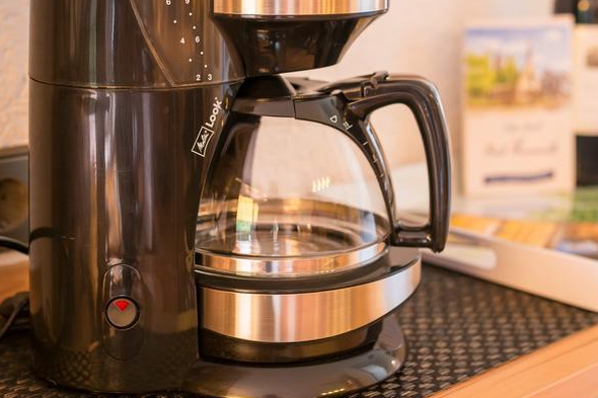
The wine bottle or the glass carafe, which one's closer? The glass carafe, it seems.
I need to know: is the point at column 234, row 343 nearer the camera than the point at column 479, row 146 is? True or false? true
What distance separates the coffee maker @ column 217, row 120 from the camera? I'd say 103.2 cm.
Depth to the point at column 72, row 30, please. 99.5 cm from the camera.
